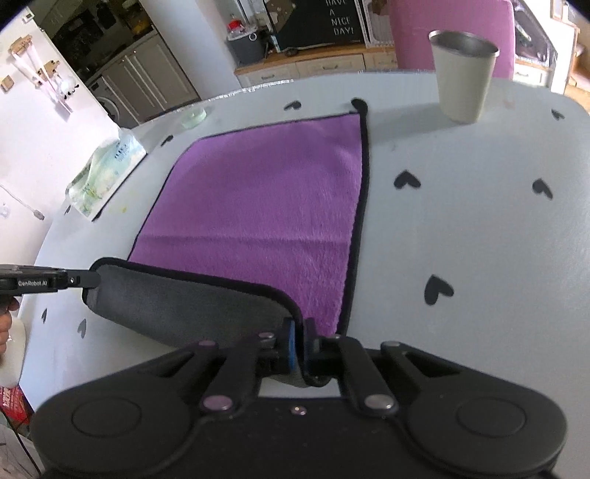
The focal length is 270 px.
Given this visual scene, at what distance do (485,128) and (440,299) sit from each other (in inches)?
9.26

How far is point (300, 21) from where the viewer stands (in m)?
1.374

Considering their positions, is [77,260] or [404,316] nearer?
[404,316]

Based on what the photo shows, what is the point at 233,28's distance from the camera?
5.001ft

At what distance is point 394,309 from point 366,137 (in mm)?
201

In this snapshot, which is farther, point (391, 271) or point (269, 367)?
point (391, 271)

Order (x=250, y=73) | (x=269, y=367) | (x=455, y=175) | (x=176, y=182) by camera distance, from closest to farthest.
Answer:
1. (x=269, y=367)
2. (x=455, y=175)
3. (x=176, y=182)
4. (x=250, y=73)

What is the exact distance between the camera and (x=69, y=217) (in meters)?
0.479

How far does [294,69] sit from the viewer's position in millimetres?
1686

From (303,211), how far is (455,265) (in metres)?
0.151

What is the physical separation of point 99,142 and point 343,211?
1.319 meters

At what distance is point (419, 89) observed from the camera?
1.047ft

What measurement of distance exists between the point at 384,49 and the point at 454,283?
1.885 metres

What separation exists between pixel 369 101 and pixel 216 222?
0.860 ft

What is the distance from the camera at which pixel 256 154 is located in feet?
1.091

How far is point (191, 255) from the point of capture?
286 mm

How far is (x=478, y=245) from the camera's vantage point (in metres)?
0.202

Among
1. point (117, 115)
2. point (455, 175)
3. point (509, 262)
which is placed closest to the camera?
point (509, 262)

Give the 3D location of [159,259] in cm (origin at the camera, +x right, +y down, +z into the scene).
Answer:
(-17.0, 0.5, 30.0)

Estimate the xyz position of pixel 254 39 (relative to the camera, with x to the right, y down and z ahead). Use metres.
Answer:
(-0.341, -1.621, 1.561)

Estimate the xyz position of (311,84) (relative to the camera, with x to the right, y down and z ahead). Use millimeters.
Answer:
(18, -284, 393)

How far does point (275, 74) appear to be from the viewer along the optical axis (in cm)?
174.9

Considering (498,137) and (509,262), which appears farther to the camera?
(498,137)
